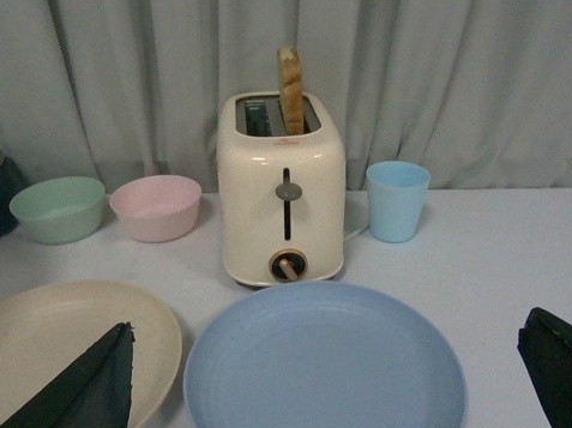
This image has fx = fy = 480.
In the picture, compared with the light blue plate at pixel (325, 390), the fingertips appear higher.
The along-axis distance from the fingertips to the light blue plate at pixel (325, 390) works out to 8 in.
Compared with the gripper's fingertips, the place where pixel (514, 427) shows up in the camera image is lower.
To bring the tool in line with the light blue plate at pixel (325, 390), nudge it right.
